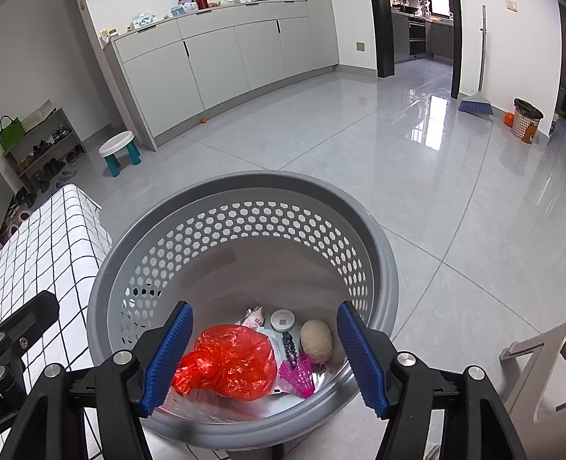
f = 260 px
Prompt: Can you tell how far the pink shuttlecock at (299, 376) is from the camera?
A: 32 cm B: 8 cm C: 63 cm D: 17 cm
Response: A

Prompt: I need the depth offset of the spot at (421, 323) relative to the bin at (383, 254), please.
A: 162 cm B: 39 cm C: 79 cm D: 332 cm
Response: B

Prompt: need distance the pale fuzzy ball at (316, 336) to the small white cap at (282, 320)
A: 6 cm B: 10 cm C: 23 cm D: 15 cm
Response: B

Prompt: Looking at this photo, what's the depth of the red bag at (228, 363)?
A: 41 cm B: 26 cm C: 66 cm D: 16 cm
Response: B

